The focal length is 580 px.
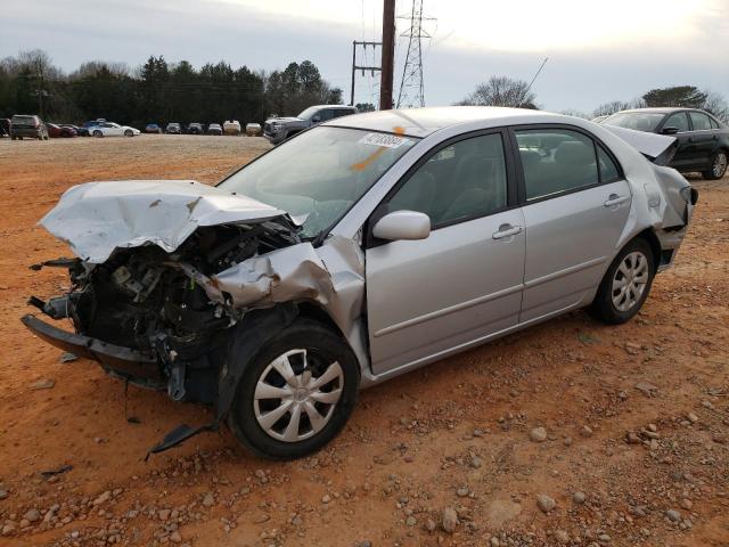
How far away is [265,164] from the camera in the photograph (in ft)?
13.2

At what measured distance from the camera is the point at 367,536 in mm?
2480

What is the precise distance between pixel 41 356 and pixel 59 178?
33.6 feet

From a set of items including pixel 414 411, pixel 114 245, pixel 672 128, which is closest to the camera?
pixel 114 245

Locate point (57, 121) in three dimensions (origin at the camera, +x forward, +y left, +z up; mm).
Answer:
(71062, 37338, 18496)

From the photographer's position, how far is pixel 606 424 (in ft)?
10.8

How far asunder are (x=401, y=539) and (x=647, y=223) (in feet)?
9.85

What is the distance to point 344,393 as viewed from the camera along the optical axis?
2990 mm

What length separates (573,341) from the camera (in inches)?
168

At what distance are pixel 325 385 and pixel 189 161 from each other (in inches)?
592

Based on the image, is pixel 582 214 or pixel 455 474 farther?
pixel 582 214

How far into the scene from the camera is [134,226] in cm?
271

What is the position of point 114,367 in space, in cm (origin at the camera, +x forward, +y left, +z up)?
(282, 121, -45)

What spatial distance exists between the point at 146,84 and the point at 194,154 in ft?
218

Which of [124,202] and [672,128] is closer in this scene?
[124,202]

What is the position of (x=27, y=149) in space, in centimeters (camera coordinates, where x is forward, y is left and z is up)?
(2288, 1318, 484)

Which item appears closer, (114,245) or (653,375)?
(114,245)

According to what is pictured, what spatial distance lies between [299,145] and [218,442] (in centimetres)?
208

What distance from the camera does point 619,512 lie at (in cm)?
261

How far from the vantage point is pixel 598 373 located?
384cm

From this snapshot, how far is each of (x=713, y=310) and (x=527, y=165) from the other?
2.43m

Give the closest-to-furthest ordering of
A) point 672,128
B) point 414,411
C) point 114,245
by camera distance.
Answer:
point 114,245
point 414,411
point 672,128

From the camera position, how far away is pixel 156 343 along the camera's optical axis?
2.73 m
